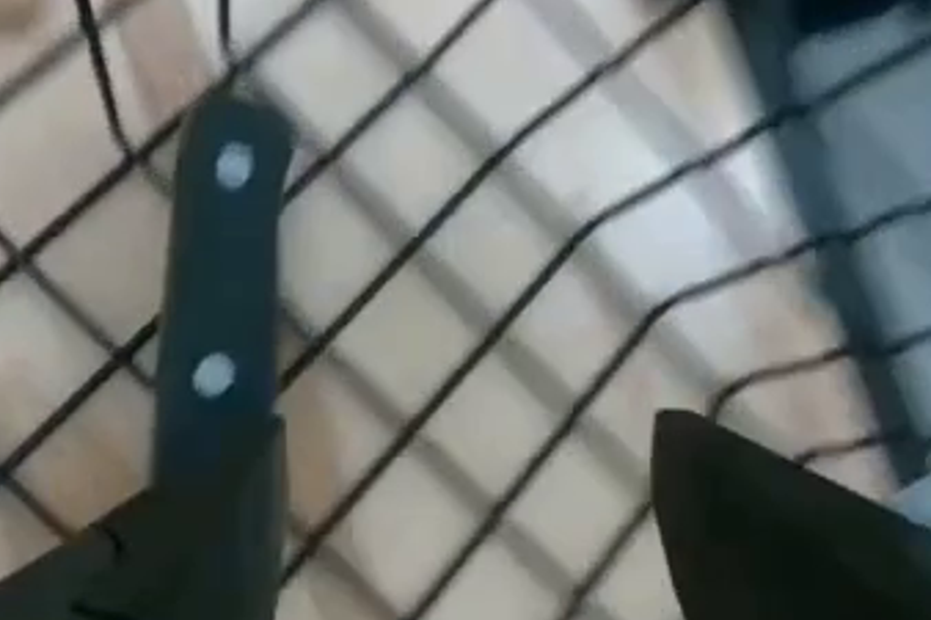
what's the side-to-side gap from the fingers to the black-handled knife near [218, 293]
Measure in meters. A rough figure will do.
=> left: 0.04
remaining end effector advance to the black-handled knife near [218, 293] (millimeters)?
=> 48
